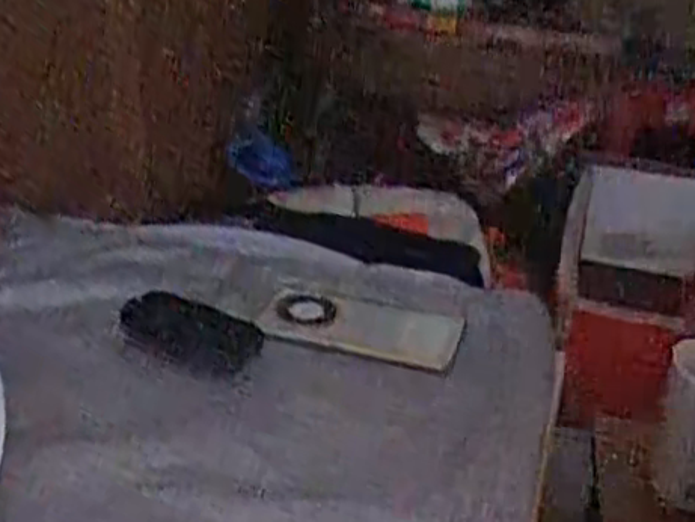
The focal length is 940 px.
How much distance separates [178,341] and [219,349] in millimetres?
31

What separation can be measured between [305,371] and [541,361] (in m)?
0.181

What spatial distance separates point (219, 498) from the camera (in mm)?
570

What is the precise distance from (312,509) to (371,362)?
175 mm

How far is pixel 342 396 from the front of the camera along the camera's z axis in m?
0.700

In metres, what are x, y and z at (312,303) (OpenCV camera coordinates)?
(-0.028, 0.035, 0.759)

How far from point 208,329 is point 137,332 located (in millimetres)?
53

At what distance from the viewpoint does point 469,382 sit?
28.49 inches

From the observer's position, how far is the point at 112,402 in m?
0.674

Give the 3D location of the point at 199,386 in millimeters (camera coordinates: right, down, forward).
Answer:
(-108, 92, 689)

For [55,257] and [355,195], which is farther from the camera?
[355,195]

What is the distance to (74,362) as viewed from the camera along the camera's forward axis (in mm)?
700

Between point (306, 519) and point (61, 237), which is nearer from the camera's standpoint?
point (306, 519)

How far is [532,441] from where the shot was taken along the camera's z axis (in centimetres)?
64.7

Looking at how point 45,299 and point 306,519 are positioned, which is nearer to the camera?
point 306,519

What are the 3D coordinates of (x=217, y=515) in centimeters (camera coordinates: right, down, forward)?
(-7.7, 15.1, 56.1)

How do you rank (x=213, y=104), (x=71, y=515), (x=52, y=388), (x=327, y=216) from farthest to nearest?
(x=327, y=216) → (x=213, y=104) → (x=52, y=388) → (x=71, y=515)

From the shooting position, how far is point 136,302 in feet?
2.391

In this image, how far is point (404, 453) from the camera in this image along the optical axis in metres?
0.637

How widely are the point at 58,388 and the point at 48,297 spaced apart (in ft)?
0.294

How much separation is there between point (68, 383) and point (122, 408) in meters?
0.046

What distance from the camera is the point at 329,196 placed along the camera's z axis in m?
0.961

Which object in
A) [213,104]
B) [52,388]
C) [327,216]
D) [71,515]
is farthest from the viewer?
[327,216]
